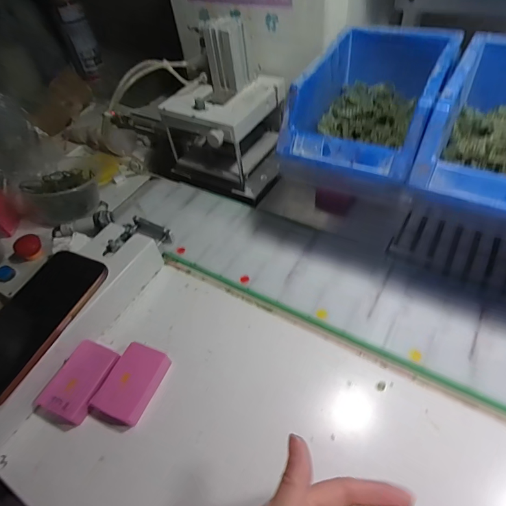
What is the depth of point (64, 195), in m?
0.50
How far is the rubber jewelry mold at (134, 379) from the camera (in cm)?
35.1
